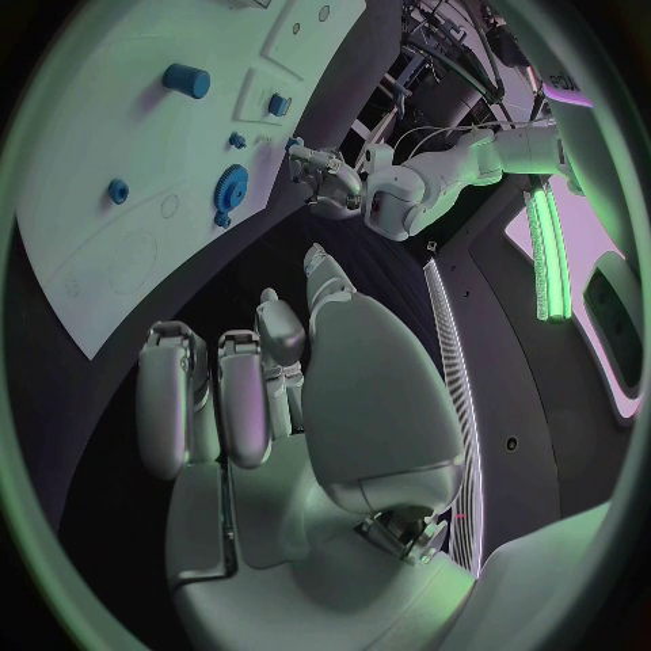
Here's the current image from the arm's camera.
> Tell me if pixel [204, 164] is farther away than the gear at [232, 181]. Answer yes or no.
No.
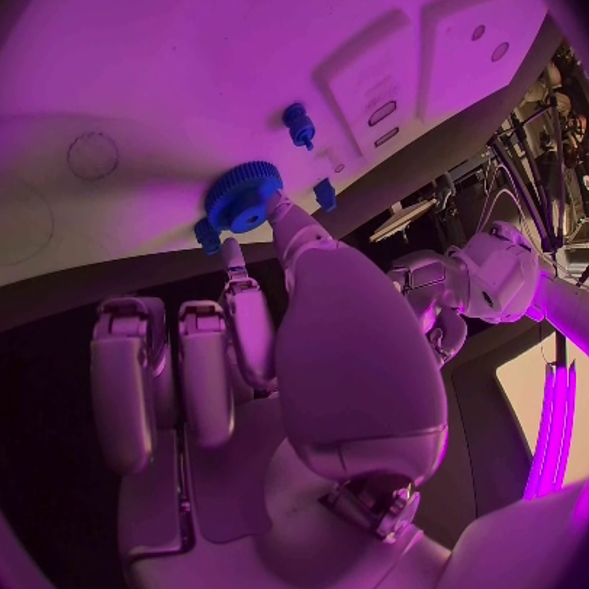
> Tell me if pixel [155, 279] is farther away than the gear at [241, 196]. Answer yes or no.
Yes.
